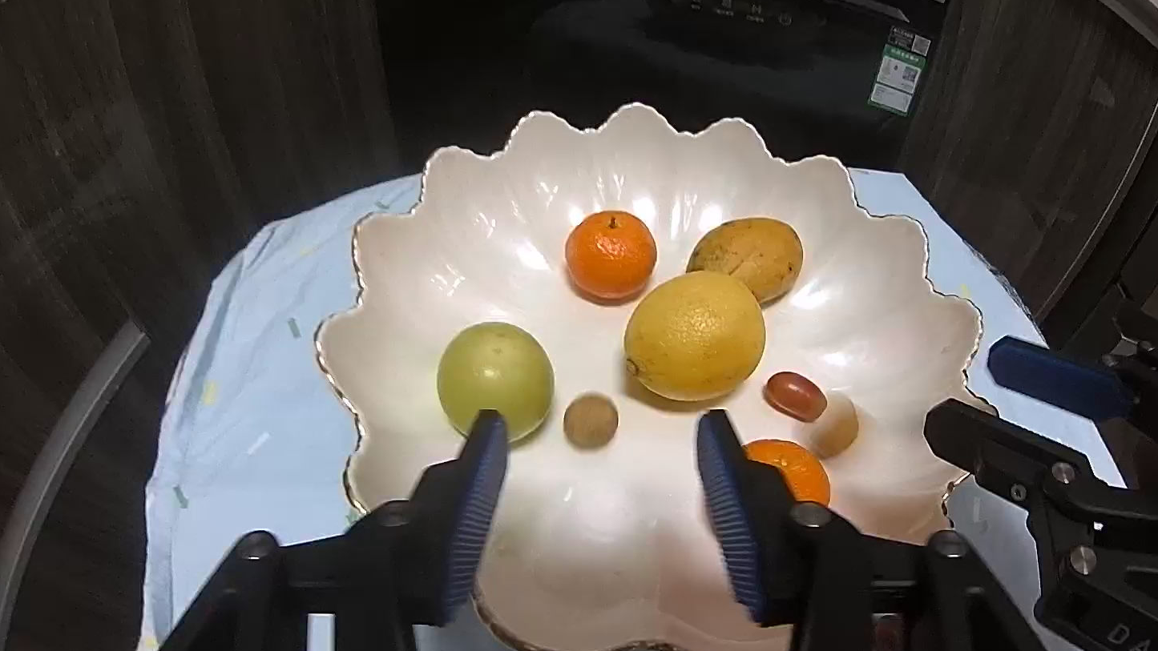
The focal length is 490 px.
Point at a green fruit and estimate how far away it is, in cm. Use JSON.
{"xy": [492, 377], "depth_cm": 17.5}
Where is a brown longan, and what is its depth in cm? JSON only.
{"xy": [590, 420], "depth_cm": 19.1}
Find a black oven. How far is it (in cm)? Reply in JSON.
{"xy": [655, 17], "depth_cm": 40.7}
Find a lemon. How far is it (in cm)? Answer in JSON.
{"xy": [694, 334], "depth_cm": 18.9}
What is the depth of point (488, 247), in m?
0.250
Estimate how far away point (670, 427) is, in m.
0.211
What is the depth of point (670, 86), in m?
0.456
